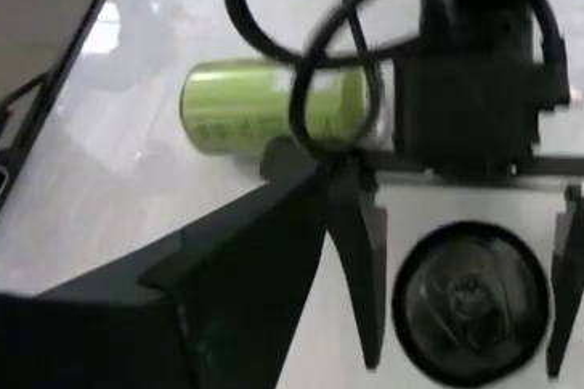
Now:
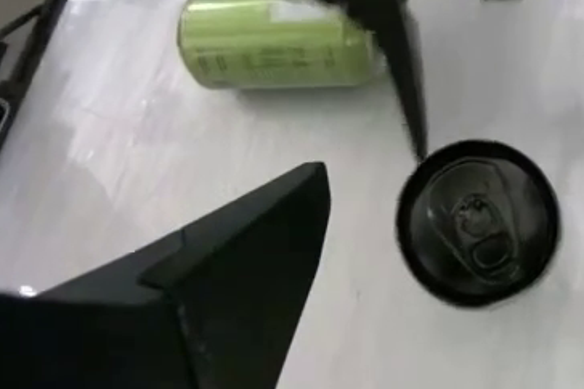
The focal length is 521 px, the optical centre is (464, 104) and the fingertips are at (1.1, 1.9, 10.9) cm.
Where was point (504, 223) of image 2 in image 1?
[496, 302]
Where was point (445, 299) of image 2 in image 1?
[439, 382]
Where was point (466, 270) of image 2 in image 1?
[459, 351]
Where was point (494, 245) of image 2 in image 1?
[487, 324]
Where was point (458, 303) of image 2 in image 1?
[452, 385]
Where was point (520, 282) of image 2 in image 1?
[513, 362]
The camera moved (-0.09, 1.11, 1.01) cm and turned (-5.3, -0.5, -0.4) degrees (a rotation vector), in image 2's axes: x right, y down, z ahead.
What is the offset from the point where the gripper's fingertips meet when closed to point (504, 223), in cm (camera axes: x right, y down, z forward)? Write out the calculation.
In image 1: (496, 302)
Lens distortion: small
Without the rotation = (496, 302) rotated by (5.3, 0.5, 0.4) degrees = (498, 249)
Disparity in y = 249 − 223 = 26 px
Pixels from centre = 249 − 104 = 145 px
Depth = (focal length × move down − pixels from centre × move ahead) / disparity = (521 × 1.11 − 145 × 1.01) / 26 = (578.31 − 146.45) / 26 = 431.86 / 26 = 16.6 cm
Right of the camera = (x − centre x) × depth / focal length = (504 − 464) × 16.6 / 521 = 1.3 cm
Down from the camera = (y − centre y) × depth / focal length = (223 − 104) × 16.6 / 521 = 3.8 cm
From the fingertips = (right, down, depth) − fingertips = (1.3, 3.8, 16.6) − (1.1, 1.9, 10.9) = (0.2, 1.9, 5.7) cm
If I closed now, would that point be between the fingertips? no
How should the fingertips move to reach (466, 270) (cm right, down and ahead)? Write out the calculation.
In image 1: (459, 351)
Lens distortion: small
Without the rotation = (459, 351) rotated by (5.3, 0.5, 0.4) degrees = (462, 294)
Disparity in y = 294 − 270 = 24 px
Pixels from centre = 294 − 104 = 190 px
Depth = (focal length × move down − pixels from centre × move ahead) / disparity = (521 × 1.11 − 190 × 1.01) / 24 = (578.31 − 191.9) / 24 = 386.41 / 24 = 16.1 cm
Right of the camera = (x − centre x) × depth / focal length = (466 − 464) × 16.1 / 521 = 0.1 cm
Down from the camera = (y − centre y) × depth / focal length = (270 − 104) × 16.1 / 521 = 5.1 cm
From the fingertips = (right, down, depth) − fingertips = (0.1, 5.1, 16.1) − (1.1, 1.9, 10.9) = (-1.0, 3.2, 5.2) cm
If I closed now, would that point be between the fingertips? no
